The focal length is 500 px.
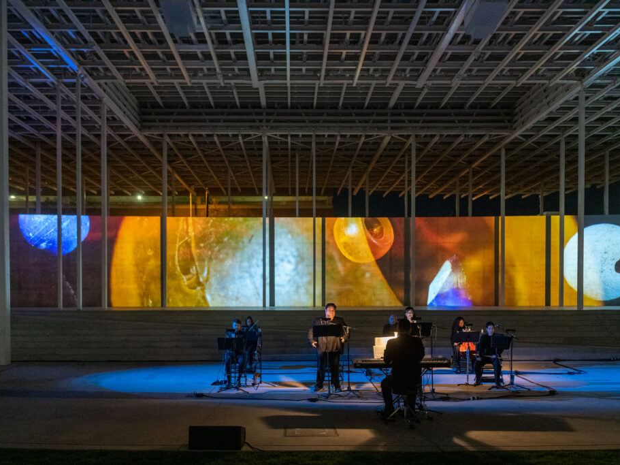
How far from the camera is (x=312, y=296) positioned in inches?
732

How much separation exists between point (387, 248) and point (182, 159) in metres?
9.62

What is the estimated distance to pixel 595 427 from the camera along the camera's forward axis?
22.5ft

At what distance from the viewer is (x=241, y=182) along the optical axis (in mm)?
27965

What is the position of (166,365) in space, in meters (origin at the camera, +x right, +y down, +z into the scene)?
(-3.65, 3.39, 12.80)

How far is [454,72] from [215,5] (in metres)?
7.12

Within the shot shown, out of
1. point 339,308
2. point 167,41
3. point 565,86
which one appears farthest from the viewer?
point 339,308

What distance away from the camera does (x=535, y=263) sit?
62.1 ft

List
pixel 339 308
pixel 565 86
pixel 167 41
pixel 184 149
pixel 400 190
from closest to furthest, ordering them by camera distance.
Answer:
pixel 167 41 → pixel 565 86 → pixel 339 308 → pixel 184 149 → pixel 400 190

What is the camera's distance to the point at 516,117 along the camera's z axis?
55.9 ft

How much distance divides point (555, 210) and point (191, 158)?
2401cm

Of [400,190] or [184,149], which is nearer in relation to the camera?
[184,149]

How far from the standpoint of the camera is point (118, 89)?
1541 cm

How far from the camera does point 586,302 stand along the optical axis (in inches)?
722

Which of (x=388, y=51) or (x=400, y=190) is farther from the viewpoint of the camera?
(x=400, y=190)

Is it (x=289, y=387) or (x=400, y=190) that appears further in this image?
(x=400, y=190)

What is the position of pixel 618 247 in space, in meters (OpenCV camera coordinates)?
(11.49, 0.56, 18.36)

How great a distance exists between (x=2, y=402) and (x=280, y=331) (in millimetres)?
7373

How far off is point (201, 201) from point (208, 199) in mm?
471

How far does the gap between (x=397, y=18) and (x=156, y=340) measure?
407 inches

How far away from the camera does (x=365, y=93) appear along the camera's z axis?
15.8 metres

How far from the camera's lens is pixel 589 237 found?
18.4m

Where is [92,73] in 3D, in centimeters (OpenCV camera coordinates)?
(-597, -438, 1392)
